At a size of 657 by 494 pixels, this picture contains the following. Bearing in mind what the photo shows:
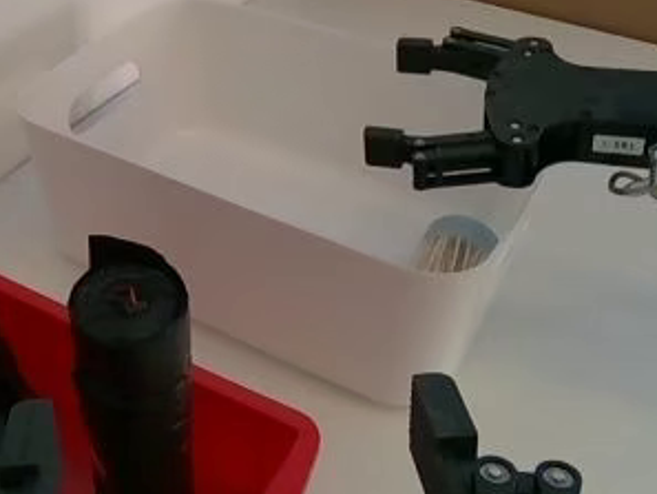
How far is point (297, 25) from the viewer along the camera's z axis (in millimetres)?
598

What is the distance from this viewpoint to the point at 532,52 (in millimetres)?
437

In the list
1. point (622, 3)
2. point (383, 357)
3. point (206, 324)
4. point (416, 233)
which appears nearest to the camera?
point (383, 357)

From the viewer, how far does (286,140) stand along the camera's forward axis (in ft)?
2.154

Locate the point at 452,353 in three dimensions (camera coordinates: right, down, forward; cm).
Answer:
(6.4, 5.5, 48.9)

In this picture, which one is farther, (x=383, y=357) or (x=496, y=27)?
(x=496, y=27)

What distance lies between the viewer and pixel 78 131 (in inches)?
22.87

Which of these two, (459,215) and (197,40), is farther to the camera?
(197,40)

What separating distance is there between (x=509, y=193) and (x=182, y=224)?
21.9 centimetres

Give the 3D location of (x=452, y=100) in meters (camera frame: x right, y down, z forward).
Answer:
(0.080, -0.096, 0.581)

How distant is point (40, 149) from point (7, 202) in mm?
125

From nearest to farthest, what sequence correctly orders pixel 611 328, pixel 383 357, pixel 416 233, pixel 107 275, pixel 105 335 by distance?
pixel 105 335
pixel 107 275
pixel 383 357
pixel 611 328
pixel 416 233

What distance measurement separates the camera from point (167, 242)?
0.500m

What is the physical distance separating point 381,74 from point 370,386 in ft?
0.703

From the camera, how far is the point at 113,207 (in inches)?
19.82

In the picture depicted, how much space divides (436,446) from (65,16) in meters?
0.545

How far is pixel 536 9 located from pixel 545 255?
370mm

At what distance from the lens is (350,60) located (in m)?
0.597

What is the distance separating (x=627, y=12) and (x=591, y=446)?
50.2 cm

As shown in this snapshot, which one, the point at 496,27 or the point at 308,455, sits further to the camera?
the point at 496,27

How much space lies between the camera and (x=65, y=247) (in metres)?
0.562

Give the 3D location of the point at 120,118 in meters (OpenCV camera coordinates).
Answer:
(-0.150, -0.092, 0.614)

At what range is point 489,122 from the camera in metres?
0.401
